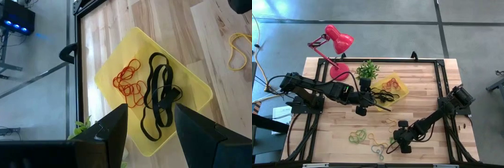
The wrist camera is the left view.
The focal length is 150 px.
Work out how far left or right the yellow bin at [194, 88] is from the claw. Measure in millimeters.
Right 111 mm
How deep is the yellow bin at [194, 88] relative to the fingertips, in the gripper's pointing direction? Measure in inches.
About 8.6 in
